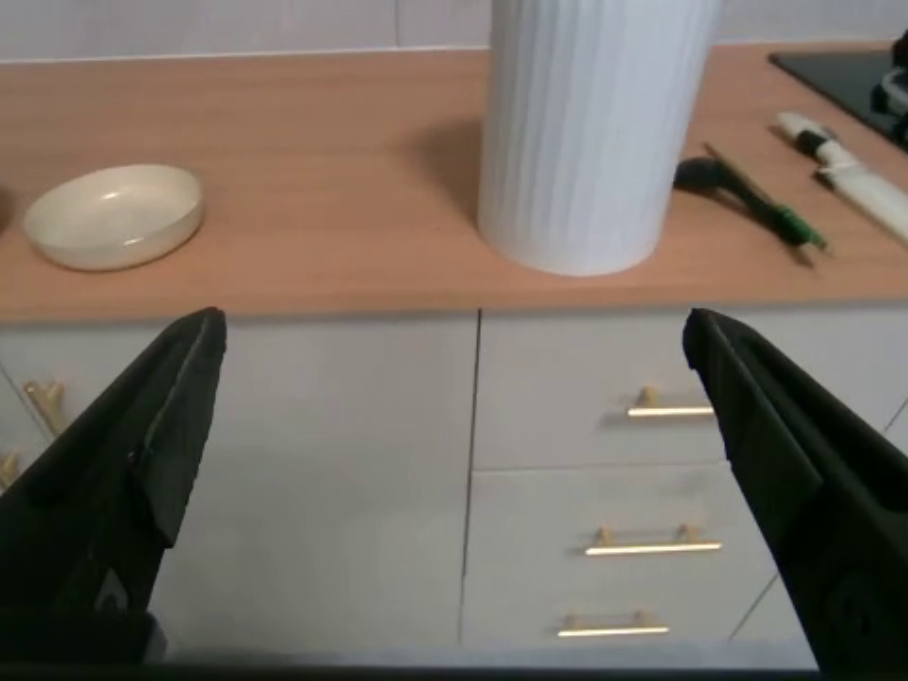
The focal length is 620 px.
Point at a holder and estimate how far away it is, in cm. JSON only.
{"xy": [591, 123], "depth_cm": 37.0}
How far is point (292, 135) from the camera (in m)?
0.62
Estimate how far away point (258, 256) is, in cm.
47.1
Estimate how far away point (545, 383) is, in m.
0.51
